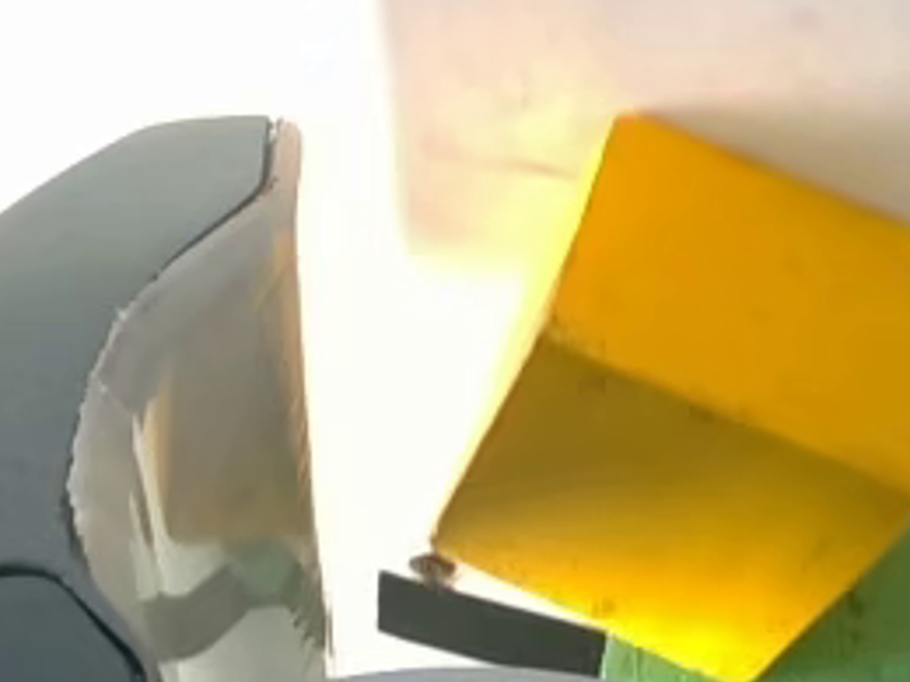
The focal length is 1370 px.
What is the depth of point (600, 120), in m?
0.160
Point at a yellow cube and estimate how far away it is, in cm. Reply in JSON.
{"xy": [705, 449], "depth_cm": 13.3}
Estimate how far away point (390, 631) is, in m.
0.247
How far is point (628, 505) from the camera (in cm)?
14.2
